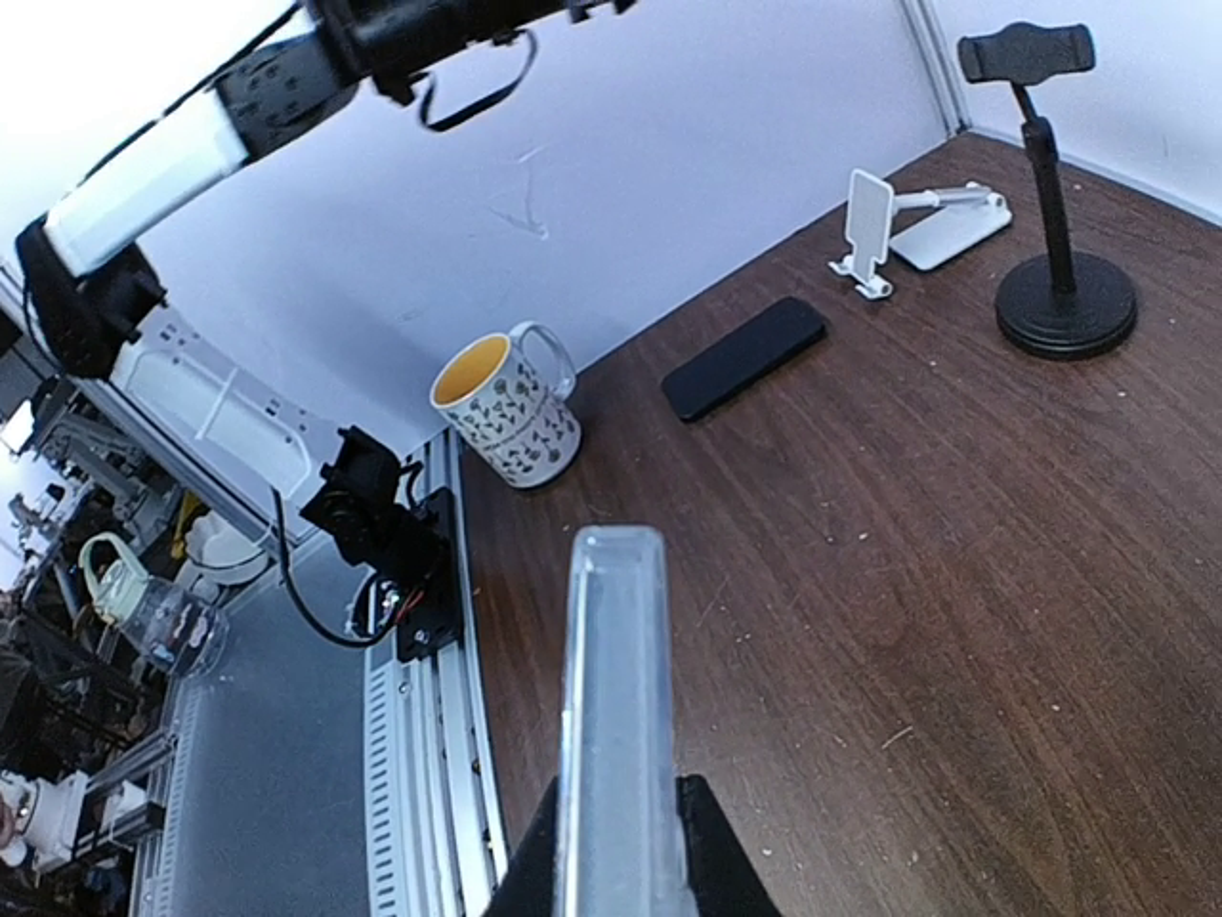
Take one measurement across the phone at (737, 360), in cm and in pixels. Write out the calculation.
Physical size ≈ 14.9 cm
Endpoints: (670, 405), (813, 310)
Size in the image = √((813 − 670)² + (405 − 310)²) = 172 px
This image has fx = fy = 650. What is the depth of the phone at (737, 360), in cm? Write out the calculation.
Depth = focal length × physical size / size in the image = 650 × 14.9 / 172 = 56.3 cm
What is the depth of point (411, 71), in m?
0.292
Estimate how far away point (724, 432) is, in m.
0.509
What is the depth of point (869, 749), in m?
0.292
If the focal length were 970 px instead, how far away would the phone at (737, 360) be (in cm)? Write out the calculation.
Depth = focal length × physical size / size in the image = 970 × 14.9 / 172 = 84.0 cm
